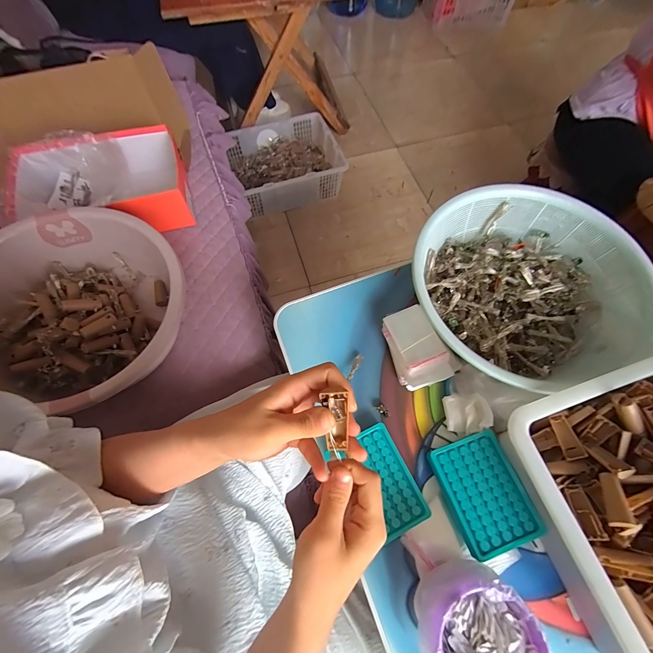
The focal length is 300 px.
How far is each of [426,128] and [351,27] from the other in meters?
0.783

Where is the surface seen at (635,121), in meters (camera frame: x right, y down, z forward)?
(0.808, -0.536, 0.794)

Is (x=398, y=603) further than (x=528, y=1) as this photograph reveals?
No

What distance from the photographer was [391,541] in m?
0.386

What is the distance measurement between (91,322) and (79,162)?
389mm

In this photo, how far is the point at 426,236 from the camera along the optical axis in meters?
0.456

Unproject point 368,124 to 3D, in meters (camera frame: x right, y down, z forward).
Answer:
(0.181, -0.869, 1.306)

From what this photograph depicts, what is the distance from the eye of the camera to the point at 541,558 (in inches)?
15.38

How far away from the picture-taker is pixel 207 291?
1.995 feet

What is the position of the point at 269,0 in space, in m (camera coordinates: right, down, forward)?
(-0.151, -0.865, 0.806)

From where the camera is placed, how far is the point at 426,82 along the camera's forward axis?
1542 mm

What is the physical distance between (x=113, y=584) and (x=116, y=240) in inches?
20.94

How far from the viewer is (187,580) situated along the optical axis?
30.5 centimetres

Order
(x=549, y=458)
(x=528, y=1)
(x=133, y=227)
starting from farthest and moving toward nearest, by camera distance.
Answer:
(x=528, y=1) > (x=133, y=227) > (x=549, y=458)

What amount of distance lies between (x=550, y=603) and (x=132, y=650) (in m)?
0.457

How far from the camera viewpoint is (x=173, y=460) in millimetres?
260

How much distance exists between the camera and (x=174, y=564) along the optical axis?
0.308m

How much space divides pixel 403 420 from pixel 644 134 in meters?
1.031

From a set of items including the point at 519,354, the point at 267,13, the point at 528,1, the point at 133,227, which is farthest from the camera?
the point at 528,1

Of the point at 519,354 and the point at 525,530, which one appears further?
the point at 519,354

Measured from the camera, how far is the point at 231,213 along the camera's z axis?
0.723 m

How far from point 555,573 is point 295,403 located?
42.8 cm

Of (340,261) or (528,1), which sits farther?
(528,1)
